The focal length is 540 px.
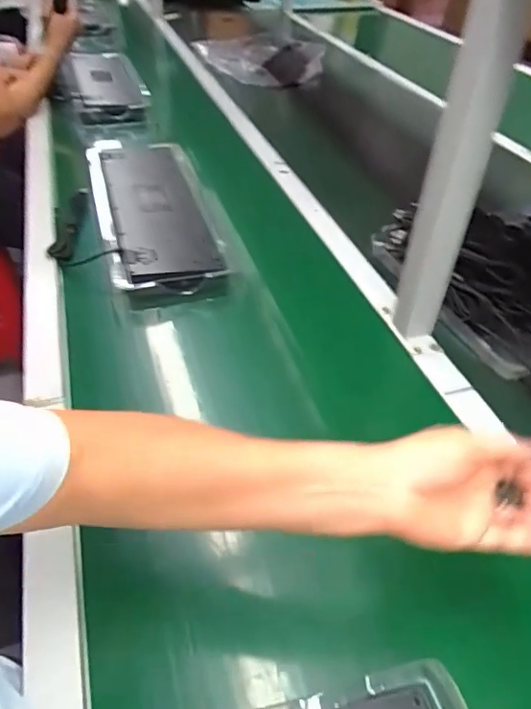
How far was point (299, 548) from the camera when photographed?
1.610ft

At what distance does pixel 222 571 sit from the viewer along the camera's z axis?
0.493m

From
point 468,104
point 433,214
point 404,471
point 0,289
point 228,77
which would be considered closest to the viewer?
point 404,471

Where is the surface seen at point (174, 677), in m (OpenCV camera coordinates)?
(-0.066, 0.236, 0.392)

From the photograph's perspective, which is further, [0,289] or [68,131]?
[0,289]

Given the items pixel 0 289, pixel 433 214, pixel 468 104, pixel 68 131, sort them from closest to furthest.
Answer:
pixel 468 104 < pixel 433 214 < pixel 68 131 < pixel 0 289

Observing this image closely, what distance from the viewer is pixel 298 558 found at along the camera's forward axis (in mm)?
490

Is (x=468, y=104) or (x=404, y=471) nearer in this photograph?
(x=404, y=471)

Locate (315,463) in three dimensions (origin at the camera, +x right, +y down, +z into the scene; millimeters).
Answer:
(32, 70, 344)

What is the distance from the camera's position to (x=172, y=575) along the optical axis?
49.5cm

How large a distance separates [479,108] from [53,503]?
0.476 meters

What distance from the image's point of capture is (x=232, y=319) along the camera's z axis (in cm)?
78.7

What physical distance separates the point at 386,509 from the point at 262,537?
189 mm

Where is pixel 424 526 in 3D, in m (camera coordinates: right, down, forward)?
(0.099, 0.107, 0.337)

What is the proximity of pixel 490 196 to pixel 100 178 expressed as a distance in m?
0.801

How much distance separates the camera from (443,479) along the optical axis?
33.8 centimetres

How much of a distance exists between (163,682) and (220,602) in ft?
0.355

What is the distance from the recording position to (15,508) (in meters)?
0.324

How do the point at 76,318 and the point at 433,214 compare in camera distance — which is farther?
the point at 76,318

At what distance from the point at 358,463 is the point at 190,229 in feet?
1.850

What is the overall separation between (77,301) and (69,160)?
2.313ft

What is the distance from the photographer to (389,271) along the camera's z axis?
2.744ft

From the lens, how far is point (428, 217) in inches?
22.77
